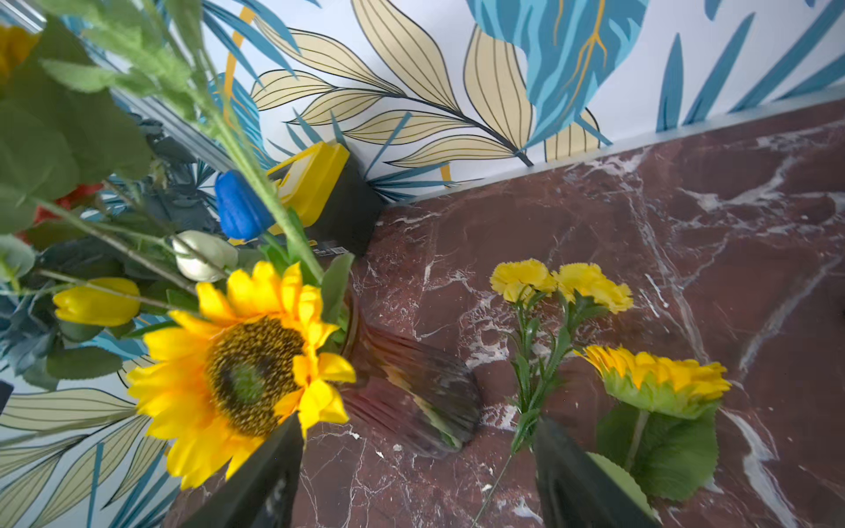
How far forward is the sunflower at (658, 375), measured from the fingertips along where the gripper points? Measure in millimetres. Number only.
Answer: 96
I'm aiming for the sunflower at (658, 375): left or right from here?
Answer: right
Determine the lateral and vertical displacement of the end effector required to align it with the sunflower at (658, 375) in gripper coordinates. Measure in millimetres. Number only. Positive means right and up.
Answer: 175, -78
